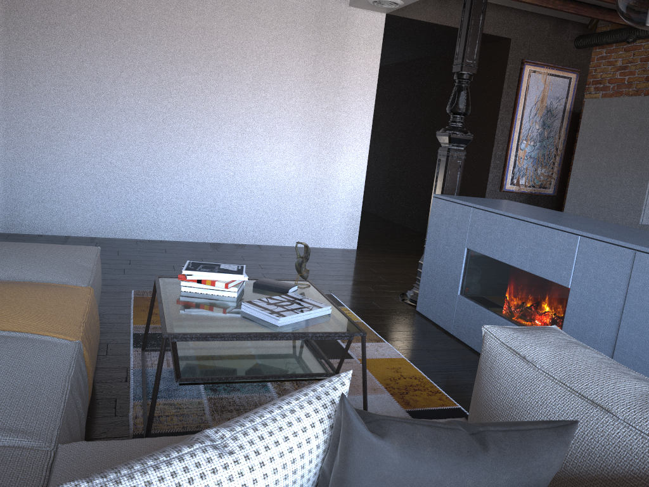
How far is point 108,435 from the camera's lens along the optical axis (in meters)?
2.01

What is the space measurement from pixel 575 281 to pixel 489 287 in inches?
26.5

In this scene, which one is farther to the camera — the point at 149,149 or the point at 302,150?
the point at 302,150

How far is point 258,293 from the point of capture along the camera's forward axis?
2538 millimetres

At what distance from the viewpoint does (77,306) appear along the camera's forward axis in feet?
7.26

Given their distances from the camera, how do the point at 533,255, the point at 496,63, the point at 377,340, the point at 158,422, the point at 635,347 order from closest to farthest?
the point at 158,422
the point at 635,347
the point at 533,255
the point at 377,340
the point at 496,63

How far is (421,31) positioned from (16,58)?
4.07m

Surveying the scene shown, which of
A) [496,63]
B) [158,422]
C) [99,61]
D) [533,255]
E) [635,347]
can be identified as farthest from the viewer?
[496,63]

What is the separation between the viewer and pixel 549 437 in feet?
3.00

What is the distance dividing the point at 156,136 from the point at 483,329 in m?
4.29

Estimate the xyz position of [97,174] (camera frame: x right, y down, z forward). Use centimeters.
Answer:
(-206, -66, 510)

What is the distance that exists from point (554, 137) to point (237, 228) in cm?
380

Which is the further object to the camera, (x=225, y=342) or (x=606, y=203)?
(x=606, y=203)

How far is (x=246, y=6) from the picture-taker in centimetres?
519

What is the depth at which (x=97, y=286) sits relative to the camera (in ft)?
9.37

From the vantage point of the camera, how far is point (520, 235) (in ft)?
9.67

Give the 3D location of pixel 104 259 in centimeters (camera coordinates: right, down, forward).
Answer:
(-174, 10, 444)

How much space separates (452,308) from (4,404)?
2.67 metres

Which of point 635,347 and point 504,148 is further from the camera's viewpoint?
point 504,148

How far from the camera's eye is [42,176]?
4960 millimetres

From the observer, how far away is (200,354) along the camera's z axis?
231cm

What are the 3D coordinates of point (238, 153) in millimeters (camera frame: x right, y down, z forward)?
(-834, -912, 5456)

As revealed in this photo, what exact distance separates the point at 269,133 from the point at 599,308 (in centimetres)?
378
